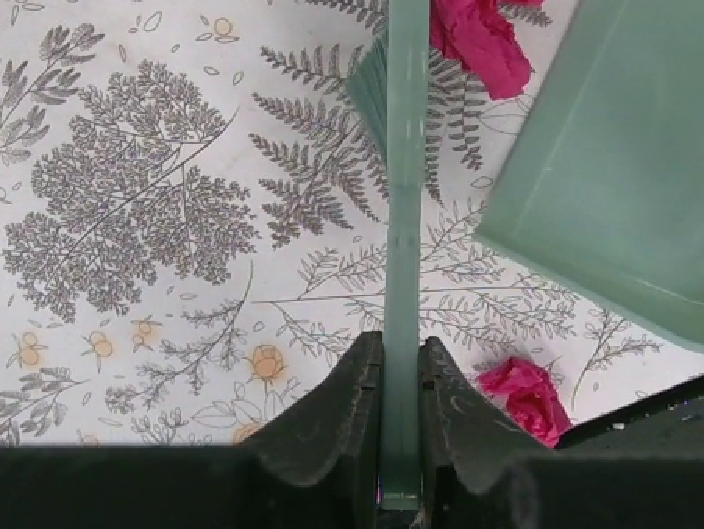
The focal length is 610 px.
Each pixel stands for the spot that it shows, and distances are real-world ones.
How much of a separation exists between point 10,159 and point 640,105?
0.292m

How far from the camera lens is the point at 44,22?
283mm

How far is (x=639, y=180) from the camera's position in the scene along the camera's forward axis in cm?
23.6

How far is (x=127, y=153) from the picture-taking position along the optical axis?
11.64 inches

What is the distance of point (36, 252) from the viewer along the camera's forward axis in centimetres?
32.7

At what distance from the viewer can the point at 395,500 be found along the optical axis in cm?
12.3

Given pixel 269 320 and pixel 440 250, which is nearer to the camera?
pixel 440 250

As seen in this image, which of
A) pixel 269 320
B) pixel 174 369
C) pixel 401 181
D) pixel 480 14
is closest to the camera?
pixel 401 181

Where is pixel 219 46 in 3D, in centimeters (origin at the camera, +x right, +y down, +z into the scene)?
(-5.7, -9.4, 26.8)

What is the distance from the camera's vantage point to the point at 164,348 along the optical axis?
0.329 meters

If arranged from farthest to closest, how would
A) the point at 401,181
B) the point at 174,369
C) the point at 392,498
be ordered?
the point at 174,369, the point at 401,181, the point at 392,498

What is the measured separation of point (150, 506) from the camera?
0.033m

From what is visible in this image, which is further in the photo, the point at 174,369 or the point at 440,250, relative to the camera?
the point at 174,369

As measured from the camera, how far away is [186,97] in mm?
279

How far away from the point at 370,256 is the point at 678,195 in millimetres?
134

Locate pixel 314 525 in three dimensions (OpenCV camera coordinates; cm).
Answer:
(-0.3, 2.3, 5.3)

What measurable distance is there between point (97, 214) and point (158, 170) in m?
0.043

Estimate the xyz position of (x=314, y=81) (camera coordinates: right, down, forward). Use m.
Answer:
(-0.016, -0.078, 0.263)

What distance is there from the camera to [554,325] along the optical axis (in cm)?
27.4

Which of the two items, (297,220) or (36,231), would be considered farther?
(36,231)

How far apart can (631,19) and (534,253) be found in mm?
101

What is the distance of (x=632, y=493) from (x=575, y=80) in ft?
0.769

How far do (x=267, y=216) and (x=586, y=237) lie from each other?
0.144 m
